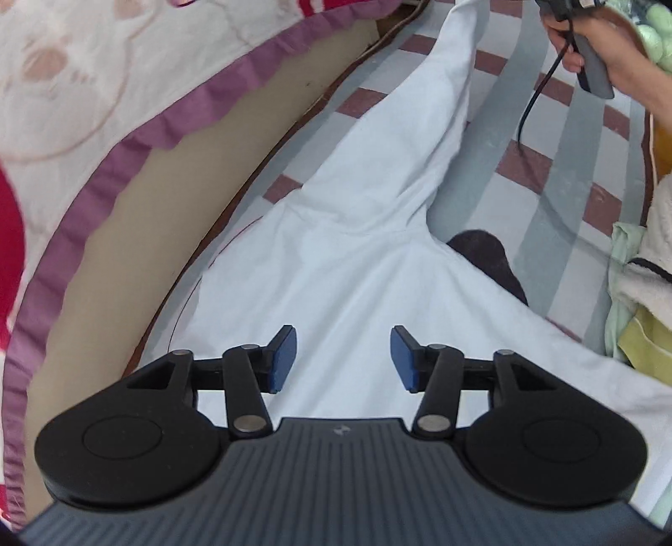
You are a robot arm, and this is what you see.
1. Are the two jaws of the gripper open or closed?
Open
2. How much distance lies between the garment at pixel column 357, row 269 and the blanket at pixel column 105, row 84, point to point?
341 millimetres
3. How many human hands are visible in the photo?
One
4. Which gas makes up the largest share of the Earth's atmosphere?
Nitrogen
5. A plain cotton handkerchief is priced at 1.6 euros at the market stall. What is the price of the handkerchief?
1.6 euros
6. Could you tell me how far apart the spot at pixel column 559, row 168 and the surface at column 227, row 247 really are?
470 millimetres
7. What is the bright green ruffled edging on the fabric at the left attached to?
The ruffled edging is purple, on a mostly white fabric.
